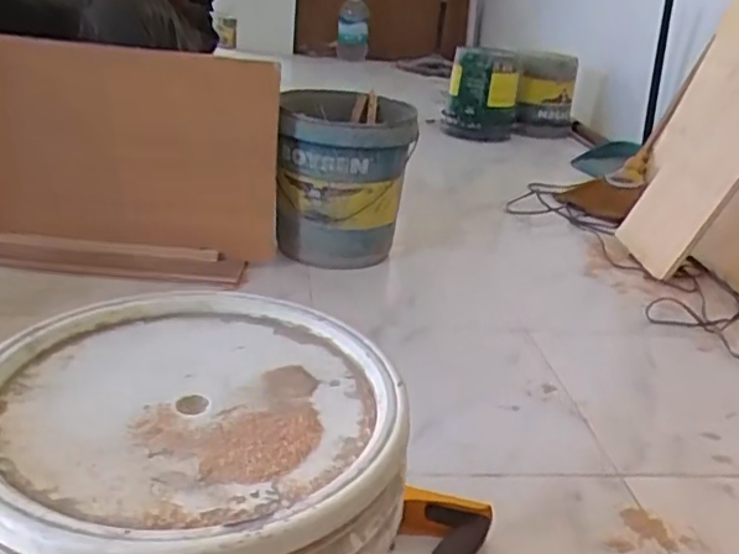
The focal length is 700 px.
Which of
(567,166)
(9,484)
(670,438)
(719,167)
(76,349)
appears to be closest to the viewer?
(9,484)

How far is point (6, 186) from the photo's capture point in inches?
55.05

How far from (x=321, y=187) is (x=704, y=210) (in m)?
0.842

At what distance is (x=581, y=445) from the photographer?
1020 millimetres

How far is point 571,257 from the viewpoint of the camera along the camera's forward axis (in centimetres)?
169.2

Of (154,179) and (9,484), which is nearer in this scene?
(9,484)

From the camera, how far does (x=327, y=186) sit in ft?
4.446

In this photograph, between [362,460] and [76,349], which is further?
[76,349]

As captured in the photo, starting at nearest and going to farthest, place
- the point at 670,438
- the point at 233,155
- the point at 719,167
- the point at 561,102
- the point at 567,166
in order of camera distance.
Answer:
1. the point at 670,438
2. the point at 233,155
3. the point at 719,167
4. the point at 567,166
5. the point at 561,102

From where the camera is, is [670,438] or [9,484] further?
[670,438]

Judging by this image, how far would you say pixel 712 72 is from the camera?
5.515 feet

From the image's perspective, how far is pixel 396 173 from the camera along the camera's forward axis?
1360 millimetres

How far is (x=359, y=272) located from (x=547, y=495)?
66.2 centimetres

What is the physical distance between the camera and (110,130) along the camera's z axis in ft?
4.232

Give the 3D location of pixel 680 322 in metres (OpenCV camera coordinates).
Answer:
(0.613, 0.089, 1.380)

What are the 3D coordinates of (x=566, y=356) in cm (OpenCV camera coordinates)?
(34.4, 14.0, 122.4)

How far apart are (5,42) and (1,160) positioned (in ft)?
0.878

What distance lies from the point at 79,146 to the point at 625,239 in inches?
48.52

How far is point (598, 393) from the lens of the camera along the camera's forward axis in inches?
43.92

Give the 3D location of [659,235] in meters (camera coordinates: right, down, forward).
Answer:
(0.659, -0.094, 1.591)

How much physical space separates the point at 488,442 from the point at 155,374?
0.596 m

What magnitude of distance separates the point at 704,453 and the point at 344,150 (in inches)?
31.36

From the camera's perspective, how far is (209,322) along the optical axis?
0.603m
